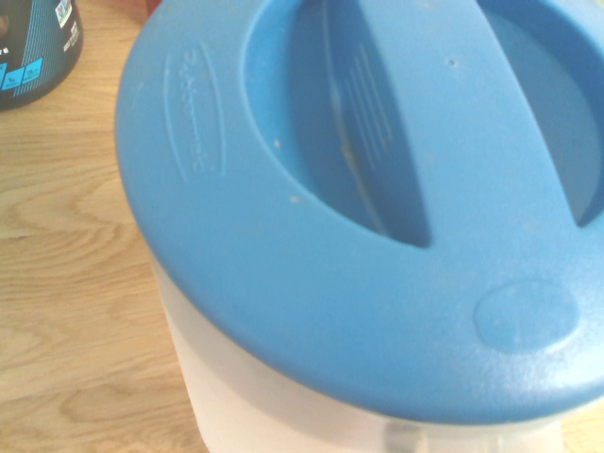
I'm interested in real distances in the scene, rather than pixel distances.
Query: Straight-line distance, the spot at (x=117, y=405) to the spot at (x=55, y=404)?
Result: That's roughly 2.9 cm.
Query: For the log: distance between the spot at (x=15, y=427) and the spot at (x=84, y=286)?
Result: Looks like 7.6 cm.
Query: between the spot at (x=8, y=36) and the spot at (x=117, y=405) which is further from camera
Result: The spot at (x=8, y=36) is deeper.
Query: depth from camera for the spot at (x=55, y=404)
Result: Estimated at 28.1 cm.
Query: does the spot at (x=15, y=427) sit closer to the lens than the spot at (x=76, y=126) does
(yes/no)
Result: Yes.
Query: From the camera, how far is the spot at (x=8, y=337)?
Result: About 29.5 cm from the camera.
